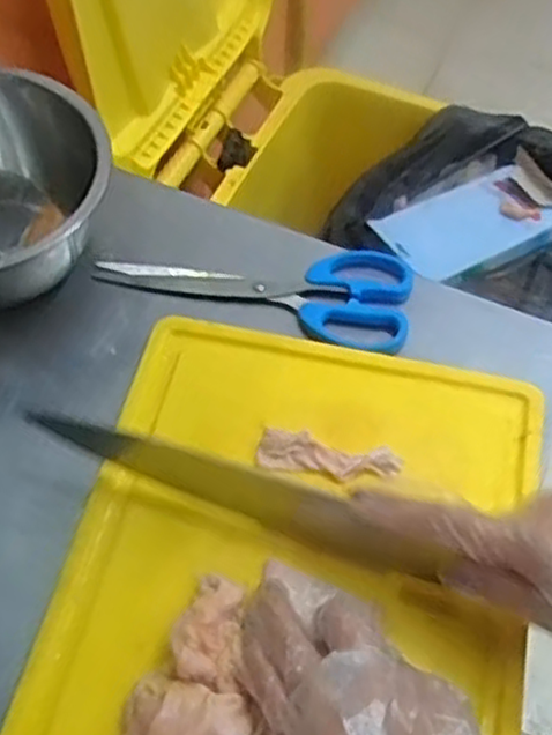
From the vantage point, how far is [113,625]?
16.18 inches

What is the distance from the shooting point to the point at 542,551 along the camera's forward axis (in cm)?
34.6

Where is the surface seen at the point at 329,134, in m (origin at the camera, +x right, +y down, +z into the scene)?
(0.070, -0.294, 1.081)

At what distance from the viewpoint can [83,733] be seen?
38.1 cm

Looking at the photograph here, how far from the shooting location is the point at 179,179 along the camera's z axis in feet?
3.153

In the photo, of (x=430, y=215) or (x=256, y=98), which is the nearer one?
(x=430, y=215)

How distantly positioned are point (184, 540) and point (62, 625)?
2.94 inches

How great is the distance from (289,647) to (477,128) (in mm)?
820

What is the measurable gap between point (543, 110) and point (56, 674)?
2.095m

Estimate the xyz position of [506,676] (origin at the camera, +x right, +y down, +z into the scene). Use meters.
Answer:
(0.118, 0.157, 0.398)

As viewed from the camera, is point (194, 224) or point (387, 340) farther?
point (194, 224)

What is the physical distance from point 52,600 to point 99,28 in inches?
23.21

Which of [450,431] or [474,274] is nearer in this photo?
[450,431]

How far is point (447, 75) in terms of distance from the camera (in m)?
2.139

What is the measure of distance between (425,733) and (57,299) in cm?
36.3

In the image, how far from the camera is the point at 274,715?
35.2cm

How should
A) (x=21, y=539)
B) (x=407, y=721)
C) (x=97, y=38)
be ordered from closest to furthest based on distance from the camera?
(x=407, y=721) < (x=21, y=539) < (x=97, y=38)

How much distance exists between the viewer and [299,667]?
35.3 cm

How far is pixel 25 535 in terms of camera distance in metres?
0.448

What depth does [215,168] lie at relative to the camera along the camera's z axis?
99.6 cm

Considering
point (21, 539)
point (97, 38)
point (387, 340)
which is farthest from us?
point (97, 38)

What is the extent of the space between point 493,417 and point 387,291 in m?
0.115

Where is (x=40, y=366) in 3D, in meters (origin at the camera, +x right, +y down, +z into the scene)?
(-0.147, 0.001, 0.528)
